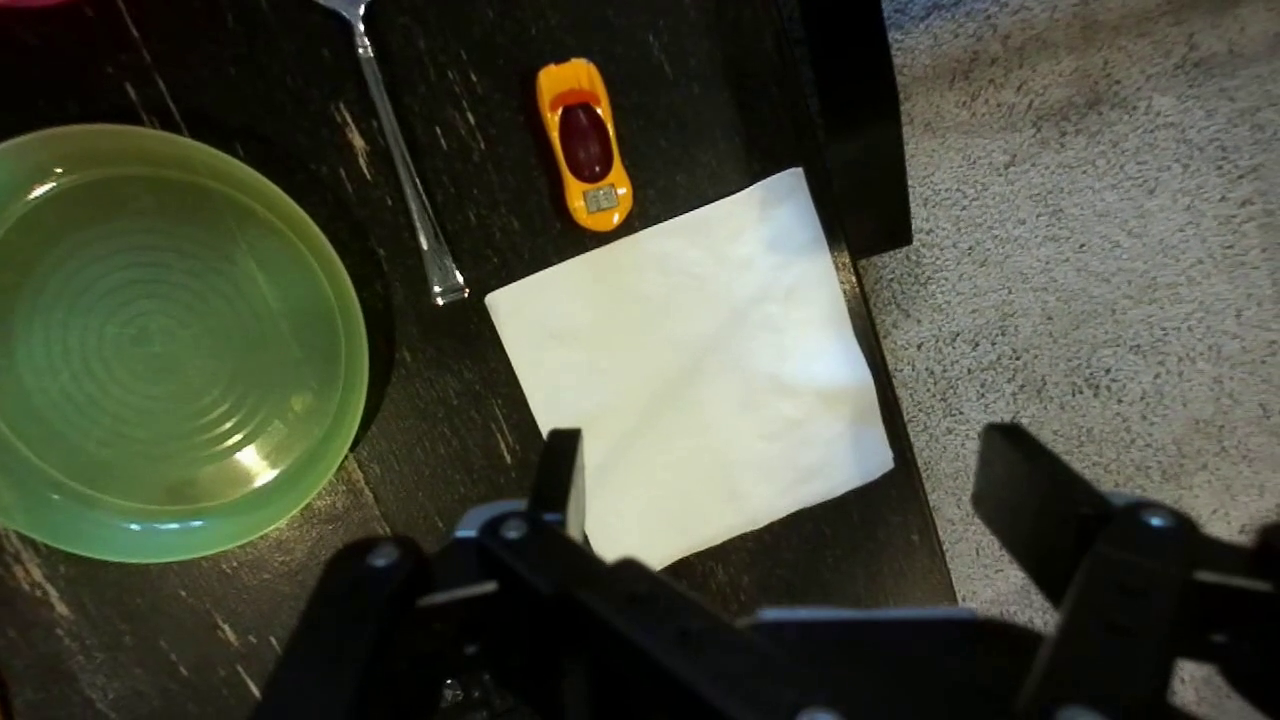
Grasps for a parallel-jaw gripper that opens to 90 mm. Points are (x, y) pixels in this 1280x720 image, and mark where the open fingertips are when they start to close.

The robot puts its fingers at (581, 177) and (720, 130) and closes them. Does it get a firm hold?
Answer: No

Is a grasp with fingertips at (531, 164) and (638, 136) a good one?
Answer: Yes

